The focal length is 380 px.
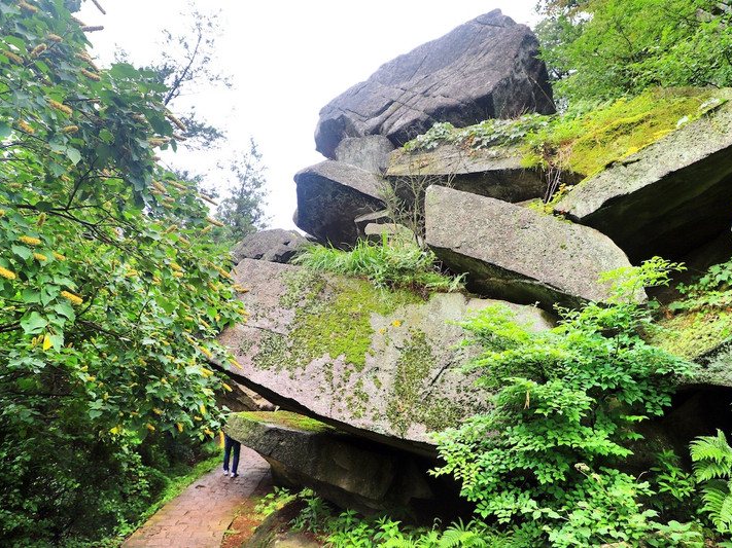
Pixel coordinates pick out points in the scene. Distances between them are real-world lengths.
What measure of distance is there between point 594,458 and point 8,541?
5.92m

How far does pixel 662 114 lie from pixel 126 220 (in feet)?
19.8

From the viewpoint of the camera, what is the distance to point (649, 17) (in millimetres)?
5691

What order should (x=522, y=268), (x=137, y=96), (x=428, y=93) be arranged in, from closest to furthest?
(x=137, y=96), (x=522, y=268), (x=428, y=93)

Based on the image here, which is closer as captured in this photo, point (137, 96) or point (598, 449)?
point (137, 96)

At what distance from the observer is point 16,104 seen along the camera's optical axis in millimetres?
1881

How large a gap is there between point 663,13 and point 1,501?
10.5 m

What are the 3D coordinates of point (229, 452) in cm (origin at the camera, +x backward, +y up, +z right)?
(-937, -438, -336)

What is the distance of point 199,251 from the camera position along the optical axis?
2.97 meters

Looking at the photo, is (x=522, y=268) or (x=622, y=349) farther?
(x=522, y=268)

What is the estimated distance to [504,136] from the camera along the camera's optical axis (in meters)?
6.42

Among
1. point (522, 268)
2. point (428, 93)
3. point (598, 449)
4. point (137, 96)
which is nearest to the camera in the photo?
point (137, 96)

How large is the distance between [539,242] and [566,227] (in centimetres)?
36

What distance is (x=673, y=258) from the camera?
466 cm

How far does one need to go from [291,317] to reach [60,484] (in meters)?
3.67

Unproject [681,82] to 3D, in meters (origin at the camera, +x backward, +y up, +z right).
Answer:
(-5.51, 2.72, 4.47)

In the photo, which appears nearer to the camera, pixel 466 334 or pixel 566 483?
pixel 566 483

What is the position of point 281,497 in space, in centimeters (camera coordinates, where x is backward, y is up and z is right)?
(-715, -416, -158)

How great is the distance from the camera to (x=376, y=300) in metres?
4.84

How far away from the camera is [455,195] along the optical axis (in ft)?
15.9

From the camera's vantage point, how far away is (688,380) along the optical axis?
10.3ft

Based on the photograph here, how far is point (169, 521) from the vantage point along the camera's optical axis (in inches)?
265

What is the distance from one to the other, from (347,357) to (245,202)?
597 inches
